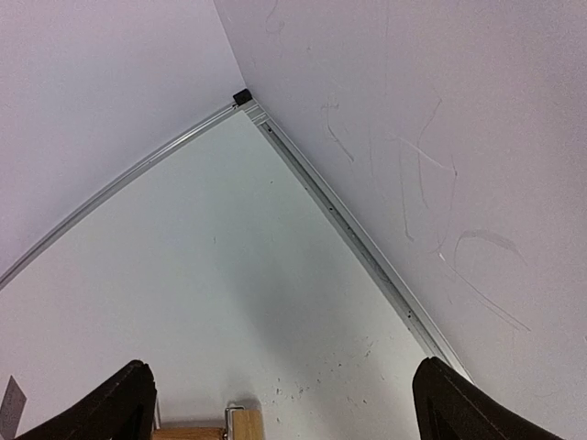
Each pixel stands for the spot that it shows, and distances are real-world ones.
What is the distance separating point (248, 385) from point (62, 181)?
466 millimetres

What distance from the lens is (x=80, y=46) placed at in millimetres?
330

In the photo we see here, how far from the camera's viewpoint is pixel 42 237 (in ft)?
1.636

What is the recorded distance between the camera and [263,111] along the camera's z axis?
494 millimetres

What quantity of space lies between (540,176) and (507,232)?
1.88 inches

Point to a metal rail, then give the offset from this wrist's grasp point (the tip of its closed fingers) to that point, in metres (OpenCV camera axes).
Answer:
(367, 243), offset (0.091, -0.025, 0.263)

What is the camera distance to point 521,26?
0.074 meters

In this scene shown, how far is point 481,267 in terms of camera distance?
0.591 feet

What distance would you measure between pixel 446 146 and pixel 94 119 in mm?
499

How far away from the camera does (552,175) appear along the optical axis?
0.314ft

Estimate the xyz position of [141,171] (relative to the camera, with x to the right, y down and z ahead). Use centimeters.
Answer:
(-24.8, -8.4, 49.8)

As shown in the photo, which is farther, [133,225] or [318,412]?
[133,225]

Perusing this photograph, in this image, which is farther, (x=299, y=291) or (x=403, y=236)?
(x=299, y=291)

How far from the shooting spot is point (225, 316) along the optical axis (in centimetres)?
35.6

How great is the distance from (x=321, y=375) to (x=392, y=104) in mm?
268

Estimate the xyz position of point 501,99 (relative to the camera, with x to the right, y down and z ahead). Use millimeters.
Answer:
(88, -50, 102)

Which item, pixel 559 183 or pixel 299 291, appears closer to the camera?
pixel 559 183

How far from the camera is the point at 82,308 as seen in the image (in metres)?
0.404
